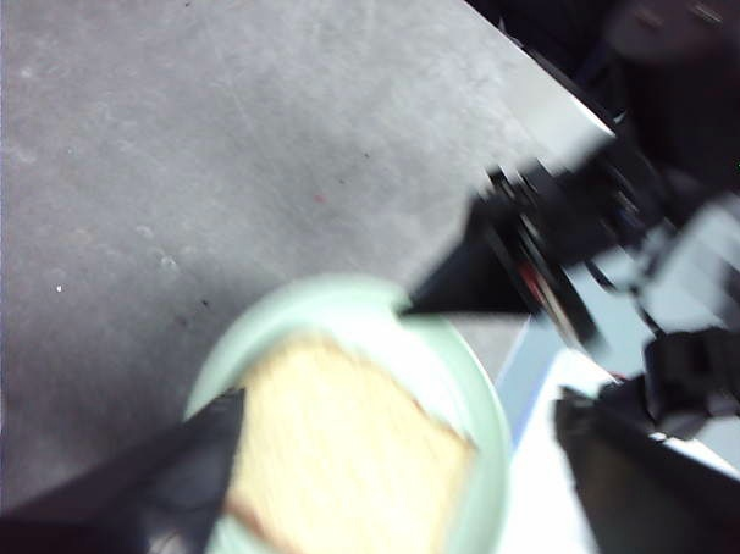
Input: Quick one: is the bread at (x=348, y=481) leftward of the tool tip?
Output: yep
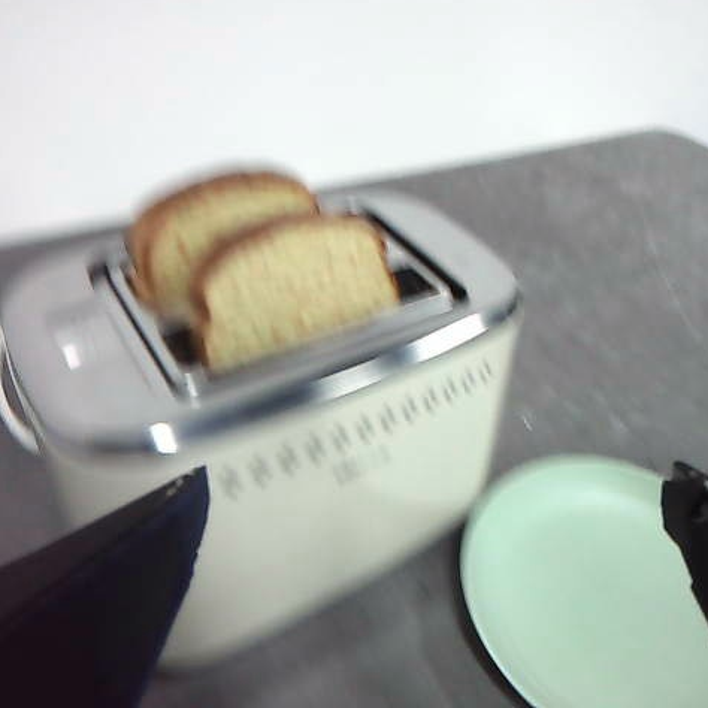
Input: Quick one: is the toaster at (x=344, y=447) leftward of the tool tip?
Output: yep
